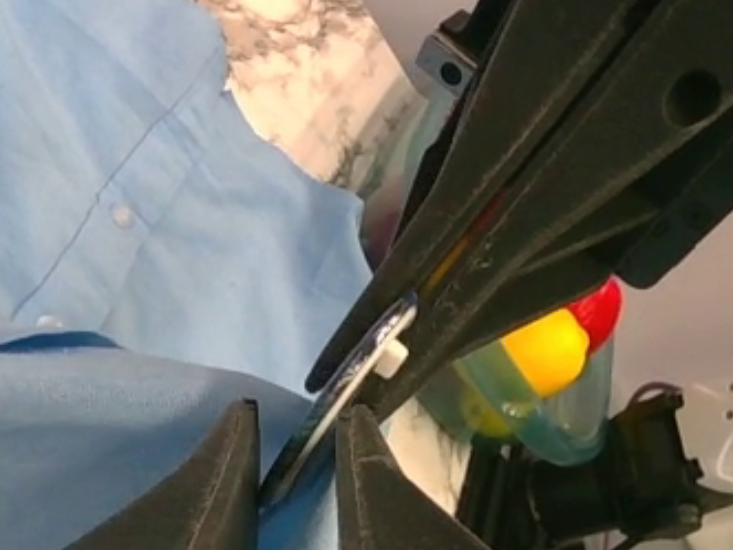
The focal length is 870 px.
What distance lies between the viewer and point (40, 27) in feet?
1.278

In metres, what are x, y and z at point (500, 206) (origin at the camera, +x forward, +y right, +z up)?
(0.153, 0.023, 0.012)

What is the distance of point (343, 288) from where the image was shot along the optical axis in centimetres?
50.8

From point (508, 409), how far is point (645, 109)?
39.0cm

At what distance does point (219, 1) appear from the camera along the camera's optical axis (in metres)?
0.555

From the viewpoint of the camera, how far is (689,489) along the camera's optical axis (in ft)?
1.810

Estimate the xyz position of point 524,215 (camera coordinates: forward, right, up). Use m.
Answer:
(0.151, 0.027, 0.010)

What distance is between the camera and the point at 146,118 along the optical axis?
42.4cm

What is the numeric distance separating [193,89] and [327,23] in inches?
9.65

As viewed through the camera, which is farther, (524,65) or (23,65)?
(23,65)

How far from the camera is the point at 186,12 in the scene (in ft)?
1.566

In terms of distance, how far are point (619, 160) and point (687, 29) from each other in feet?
0.075

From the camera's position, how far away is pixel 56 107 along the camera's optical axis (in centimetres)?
38.2

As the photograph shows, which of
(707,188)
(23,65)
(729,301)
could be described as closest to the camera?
(707,188)

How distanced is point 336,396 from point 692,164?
3.35 inches

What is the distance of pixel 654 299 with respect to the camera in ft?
2.861

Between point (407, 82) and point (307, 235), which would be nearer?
point (307, 235)

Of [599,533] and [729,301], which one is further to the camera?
[729,301]

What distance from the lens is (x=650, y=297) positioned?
0.872 metres

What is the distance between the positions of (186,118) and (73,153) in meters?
0.084

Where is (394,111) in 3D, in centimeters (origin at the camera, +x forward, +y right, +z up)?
(71.9, 2.2, 13.4)

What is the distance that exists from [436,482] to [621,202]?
16.14 inches

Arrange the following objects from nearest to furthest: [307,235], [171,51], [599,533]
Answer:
[171,51] → [307,235] → [599,533]
